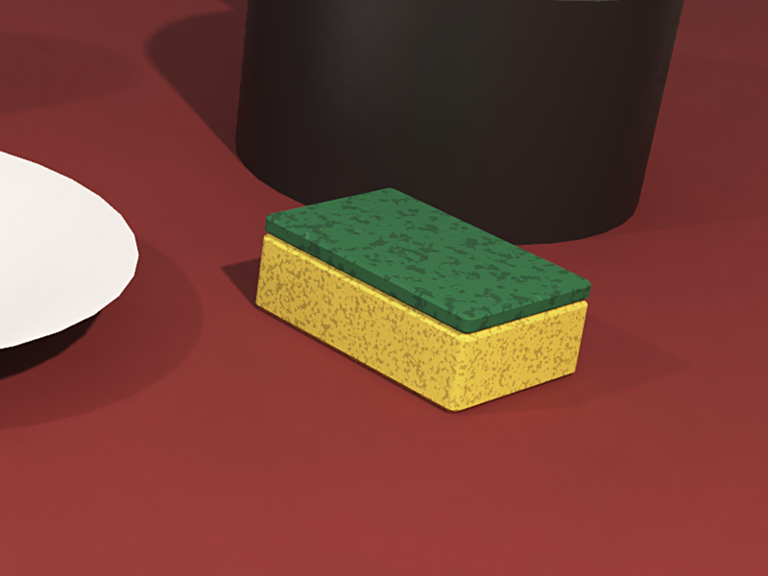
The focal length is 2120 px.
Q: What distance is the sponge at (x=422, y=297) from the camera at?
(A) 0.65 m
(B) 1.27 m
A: (A)
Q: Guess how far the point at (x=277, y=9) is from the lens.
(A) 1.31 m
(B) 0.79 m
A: (B)
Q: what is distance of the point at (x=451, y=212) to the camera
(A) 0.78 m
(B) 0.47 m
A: (A)
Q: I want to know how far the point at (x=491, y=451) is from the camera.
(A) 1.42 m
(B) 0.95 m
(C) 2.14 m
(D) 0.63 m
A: (D)
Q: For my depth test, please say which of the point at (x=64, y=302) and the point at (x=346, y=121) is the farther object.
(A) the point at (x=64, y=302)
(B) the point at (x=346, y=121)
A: (B)
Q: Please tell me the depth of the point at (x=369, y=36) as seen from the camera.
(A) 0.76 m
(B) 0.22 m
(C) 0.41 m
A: (A)
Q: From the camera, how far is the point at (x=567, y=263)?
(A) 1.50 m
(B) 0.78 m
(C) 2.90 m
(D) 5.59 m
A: (B)
